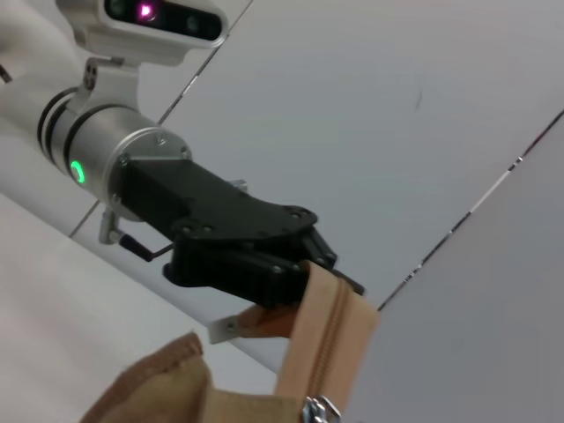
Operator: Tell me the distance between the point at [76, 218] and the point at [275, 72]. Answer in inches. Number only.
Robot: 13
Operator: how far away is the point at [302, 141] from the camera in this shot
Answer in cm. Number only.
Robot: 70
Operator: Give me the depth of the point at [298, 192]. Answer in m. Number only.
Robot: 0.71
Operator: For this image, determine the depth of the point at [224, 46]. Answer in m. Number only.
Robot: 0.66
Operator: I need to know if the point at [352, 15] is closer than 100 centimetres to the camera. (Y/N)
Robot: Y
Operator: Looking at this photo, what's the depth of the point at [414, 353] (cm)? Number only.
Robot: 66
